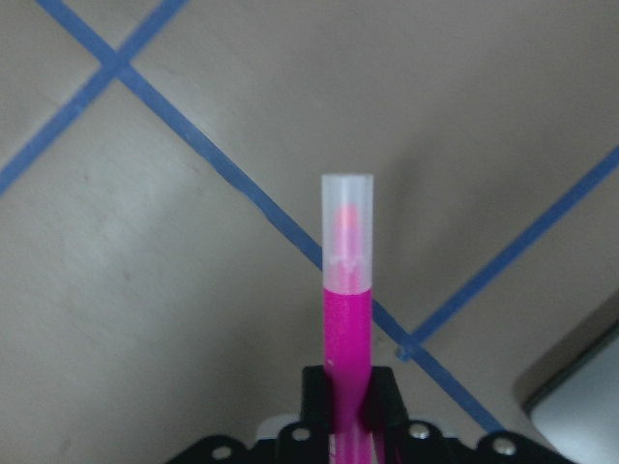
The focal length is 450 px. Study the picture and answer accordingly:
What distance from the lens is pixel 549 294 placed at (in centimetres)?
27.2

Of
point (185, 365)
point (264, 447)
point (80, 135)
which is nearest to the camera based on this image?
point (264, 447)

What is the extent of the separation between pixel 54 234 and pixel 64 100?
76 mm

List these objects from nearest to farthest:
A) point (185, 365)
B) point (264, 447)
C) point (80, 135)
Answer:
point (264, 447)
point (80, 135)
point (185, 365)

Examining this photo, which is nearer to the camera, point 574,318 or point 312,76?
point 312,76

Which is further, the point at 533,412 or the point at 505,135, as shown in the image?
the point at 533,412

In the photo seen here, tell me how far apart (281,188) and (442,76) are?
0.11 meters

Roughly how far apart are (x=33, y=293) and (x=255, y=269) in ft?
0.43

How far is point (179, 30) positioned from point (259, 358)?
0.19 metres

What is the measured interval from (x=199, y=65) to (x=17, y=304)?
6.90 inches

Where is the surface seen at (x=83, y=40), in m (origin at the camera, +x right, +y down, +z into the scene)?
(-0.123, -0.105, 0.242)

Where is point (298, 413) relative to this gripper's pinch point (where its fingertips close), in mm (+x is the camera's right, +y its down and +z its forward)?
(-21, 53, 116)

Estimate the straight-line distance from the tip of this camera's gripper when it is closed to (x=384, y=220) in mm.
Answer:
125

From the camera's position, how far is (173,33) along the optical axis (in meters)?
0.24

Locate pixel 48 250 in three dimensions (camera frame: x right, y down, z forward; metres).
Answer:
(-0.152, 0.010, 0.258)

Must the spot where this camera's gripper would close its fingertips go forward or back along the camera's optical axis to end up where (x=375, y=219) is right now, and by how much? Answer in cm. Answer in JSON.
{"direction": "forward", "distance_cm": 10.2}

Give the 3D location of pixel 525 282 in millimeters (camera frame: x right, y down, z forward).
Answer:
(129, 30, 271)

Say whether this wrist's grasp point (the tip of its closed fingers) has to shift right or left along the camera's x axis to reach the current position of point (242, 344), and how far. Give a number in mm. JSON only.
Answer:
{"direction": "left", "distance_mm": 55}

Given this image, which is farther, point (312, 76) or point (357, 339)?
point (312, 76)

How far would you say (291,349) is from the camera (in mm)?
274

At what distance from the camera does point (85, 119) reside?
249 mm

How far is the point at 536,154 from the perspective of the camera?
0.859ft

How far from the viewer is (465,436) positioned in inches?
11.31

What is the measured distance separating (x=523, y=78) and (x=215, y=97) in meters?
0.17

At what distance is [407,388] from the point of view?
28.1 cm

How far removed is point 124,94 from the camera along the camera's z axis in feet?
0.81

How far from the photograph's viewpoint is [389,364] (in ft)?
0.91
